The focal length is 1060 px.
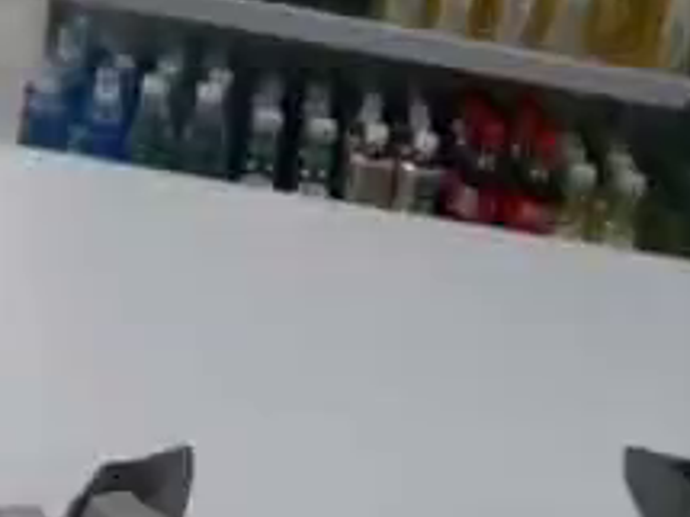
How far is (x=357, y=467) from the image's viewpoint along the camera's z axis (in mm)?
417

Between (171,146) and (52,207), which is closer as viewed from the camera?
(52,207)

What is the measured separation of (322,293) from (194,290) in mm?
65

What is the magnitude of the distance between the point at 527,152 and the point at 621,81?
6.09 inches

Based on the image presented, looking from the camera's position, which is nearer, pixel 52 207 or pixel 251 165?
pixel 52 207

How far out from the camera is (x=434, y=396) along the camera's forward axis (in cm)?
47.1

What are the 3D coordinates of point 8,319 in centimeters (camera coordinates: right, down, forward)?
(-14.6, 2.6, 46.3)

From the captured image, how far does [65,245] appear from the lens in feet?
1.74

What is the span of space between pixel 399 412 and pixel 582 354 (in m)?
0.12

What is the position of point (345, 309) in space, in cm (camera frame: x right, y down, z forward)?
(0.0, 2.5, 52.3)

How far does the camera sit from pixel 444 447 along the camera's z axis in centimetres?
43.8

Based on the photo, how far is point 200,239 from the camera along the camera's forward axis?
56.5 cm

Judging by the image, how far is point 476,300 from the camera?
1.836ft

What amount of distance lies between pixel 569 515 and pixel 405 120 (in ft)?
3.72

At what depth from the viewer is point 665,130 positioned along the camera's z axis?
1.48m

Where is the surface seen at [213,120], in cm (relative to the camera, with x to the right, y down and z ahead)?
(-17.1, -18.1, 138.1)

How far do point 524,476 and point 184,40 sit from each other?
3.984 ft

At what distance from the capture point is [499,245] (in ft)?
2.06

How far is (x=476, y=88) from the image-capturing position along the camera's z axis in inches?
61.12

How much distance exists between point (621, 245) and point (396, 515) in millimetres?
1139
